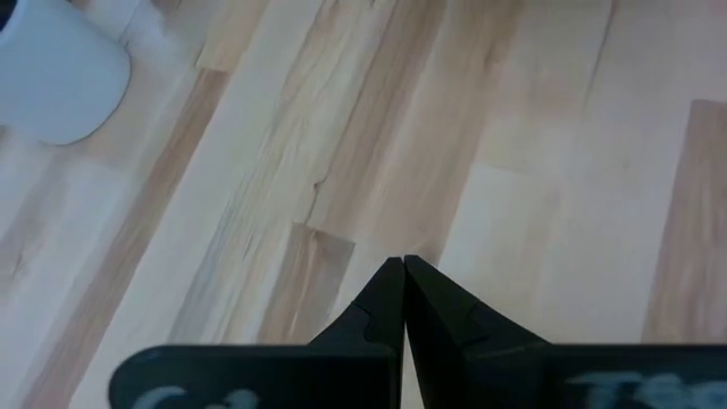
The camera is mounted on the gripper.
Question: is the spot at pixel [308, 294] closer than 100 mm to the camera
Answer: no

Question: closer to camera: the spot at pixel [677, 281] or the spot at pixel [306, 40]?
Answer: the spot at pixel [677, 281]

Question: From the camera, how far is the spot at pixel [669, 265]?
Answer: about 154 mm

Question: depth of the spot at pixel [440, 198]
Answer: about 191 mm

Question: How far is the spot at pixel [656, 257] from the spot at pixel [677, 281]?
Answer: about 12 mm

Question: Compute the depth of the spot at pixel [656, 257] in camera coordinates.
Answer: about 156 mm

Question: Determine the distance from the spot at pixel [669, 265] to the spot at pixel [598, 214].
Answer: about 34 mm

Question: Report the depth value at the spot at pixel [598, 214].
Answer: about 167 mm

